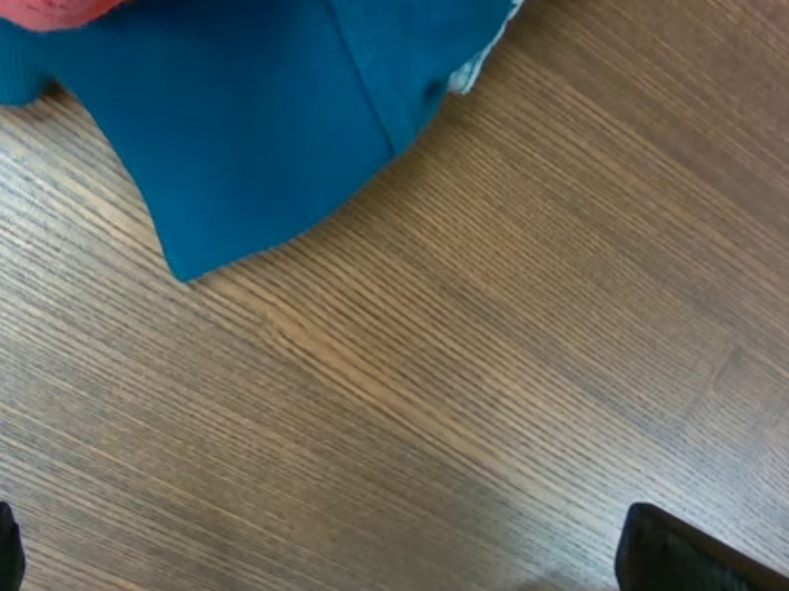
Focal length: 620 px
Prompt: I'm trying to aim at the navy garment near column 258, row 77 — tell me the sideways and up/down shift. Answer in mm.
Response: 15 to the left / 59 up

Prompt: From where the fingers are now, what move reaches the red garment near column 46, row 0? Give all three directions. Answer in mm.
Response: 46 to the left / 74 up / 44 forward

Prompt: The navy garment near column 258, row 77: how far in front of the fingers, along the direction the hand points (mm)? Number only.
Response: 81

